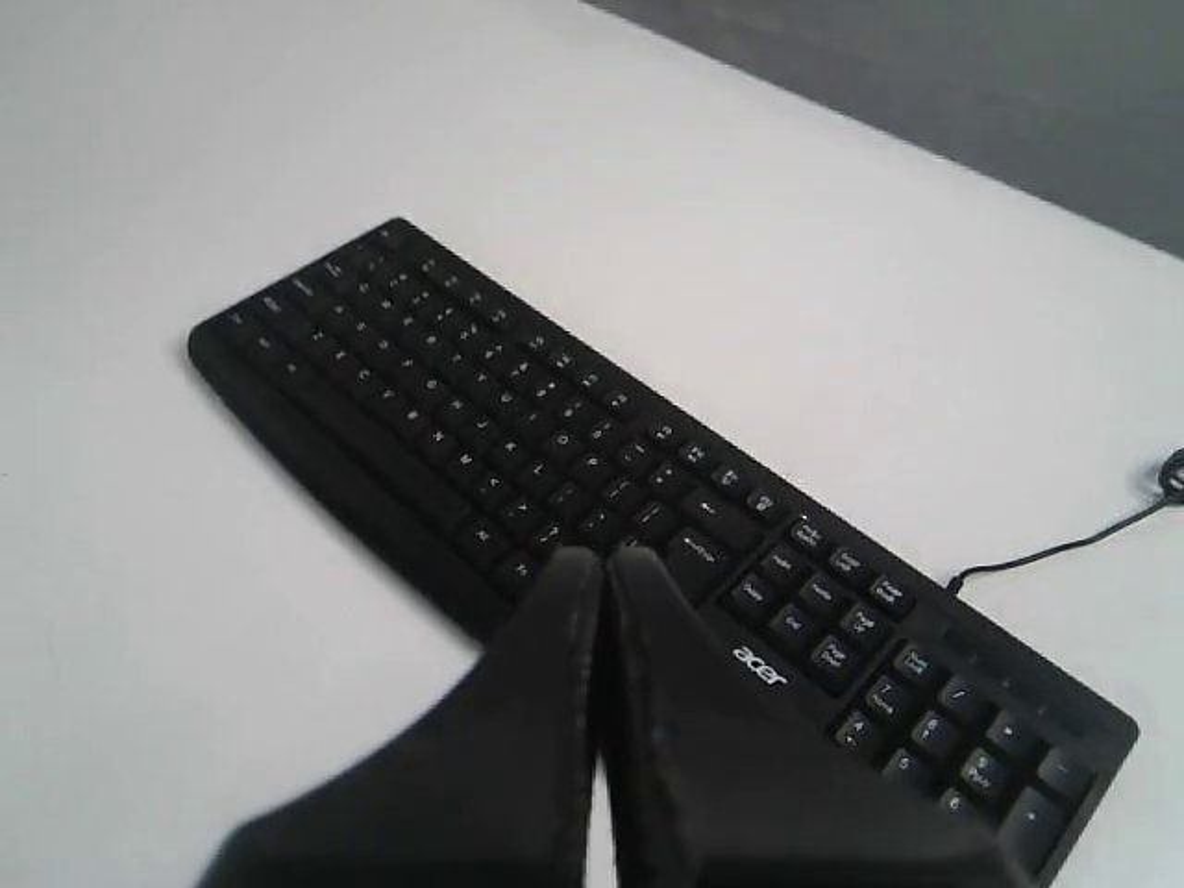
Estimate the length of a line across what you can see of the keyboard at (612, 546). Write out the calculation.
Real size ≈ 41.9 cm
Edge pixels: (250, 298), (1065, 856)
Size in pixels = sqrt((1065 - 250)^2 + (856 - 298)^2) = 988 px
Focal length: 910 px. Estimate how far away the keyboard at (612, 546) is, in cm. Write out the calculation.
Depth = focal length * real size / size in pixels = 910 * 41.9 / 988 = 38.6 cm
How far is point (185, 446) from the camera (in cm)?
42.4
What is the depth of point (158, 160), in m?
0.574
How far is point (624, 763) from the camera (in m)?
0.087
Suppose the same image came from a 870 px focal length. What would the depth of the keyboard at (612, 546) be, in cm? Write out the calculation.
Depth = focal length * real size / size in pixels = 870 * 41.9 / 988 = 36.9 cm
